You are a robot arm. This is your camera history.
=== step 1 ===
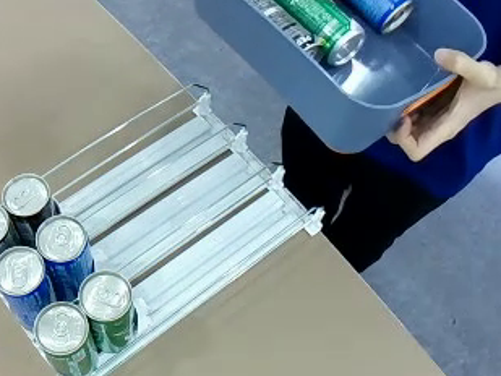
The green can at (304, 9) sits 577 millimeters from the camera.
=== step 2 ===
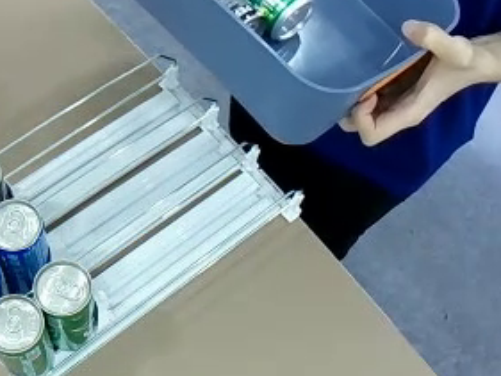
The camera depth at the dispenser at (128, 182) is 736 millimeters.
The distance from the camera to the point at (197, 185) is 750 millimeters.
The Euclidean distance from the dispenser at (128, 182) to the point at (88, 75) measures 169 millimeters.
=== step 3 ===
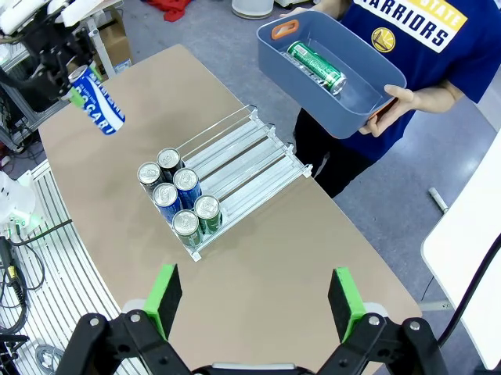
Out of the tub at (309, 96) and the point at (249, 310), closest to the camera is the tub at (309, 96).
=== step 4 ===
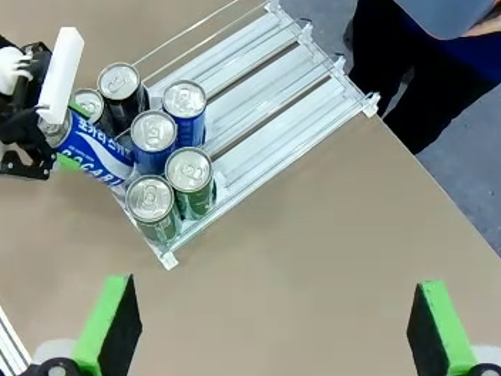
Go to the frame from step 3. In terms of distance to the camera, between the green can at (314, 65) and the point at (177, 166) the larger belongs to the point at (177, 166).
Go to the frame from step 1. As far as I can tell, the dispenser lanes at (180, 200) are 744 millimeters from the camera.
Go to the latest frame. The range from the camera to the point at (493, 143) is 1747 millimeters.
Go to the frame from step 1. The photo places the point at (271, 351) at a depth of 669 millimeters.
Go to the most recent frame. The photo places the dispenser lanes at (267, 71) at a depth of 743 millimeters.
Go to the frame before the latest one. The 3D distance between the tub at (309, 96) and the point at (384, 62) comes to 191 millimeters.
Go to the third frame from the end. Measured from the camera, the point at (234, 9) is 521 millimeters away.
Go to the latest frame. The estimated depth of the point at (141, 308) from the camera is 640 millimeters.
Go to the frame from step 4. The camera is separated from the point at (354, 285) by 661 millimeters.
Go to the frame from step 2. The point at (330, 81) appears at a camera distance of 565 millimeters.
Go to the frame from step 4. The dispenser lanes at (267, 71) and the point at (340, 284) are 324 millimeters apart.
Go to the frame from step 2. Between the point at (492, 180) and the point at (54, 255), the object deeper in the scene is the point at (492, 180).
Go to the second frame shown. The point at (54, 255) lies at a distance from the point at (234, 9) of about 337 millimeters.
